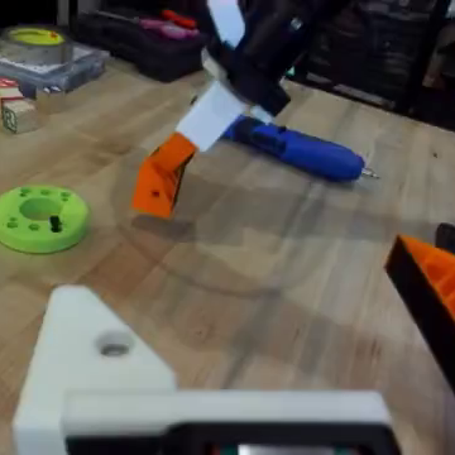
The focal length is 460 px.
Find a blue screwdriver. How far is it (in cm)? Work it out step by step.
Location: (315, 156)
Opposite edges: (297, 166), (308, 135)
Size in pixels = √((308 − 297)² + (166 − 135)²) = 33 px
Real size ≈ 4.2 cm
Depth = focal length × real size / size in pixels = 460 × 4.2 / 33 = 58.5 cm
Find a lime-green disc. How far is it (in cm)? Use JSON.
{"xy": [41, 212], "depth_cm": 45.3}
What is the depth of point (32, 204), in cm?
44.5
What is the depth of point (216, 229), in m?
0.48
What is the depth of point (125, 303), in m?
0.38
